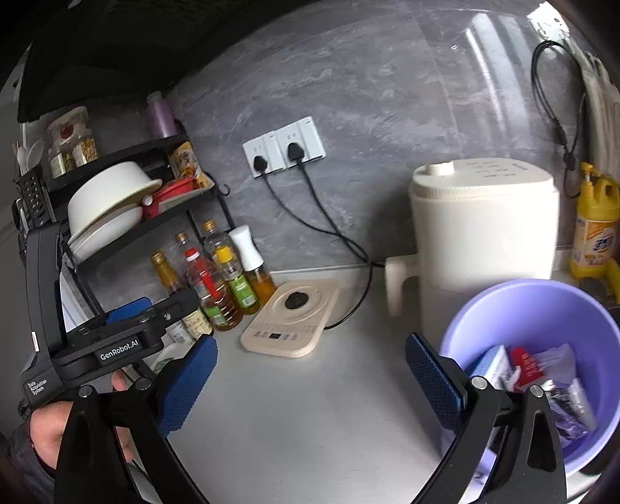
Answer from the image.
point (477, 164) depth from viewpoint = 25.5 cm
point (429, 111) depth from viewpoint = 31.4 cm
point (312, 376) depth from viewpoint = 36.8 cm
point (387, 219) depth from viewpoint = 45.7 cm
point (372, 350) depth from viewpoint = 37.6 cm
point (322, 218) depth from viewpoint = 51.2 cm
